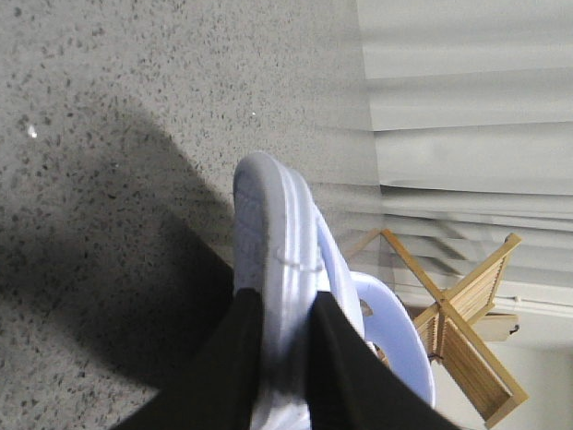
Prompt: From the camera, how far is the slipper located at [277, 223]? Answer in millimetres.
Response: 108 mm

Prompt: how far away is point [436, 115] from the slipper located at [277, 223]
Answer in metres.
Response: 0.669 m

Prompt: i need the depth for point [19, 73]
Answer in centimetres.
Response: 12.9 cm

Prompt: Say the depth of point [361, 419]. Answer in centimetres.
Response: 6.6 cm

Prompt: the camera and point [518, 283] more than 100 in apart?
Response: no

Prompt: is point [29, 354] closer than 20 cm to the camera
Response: yes

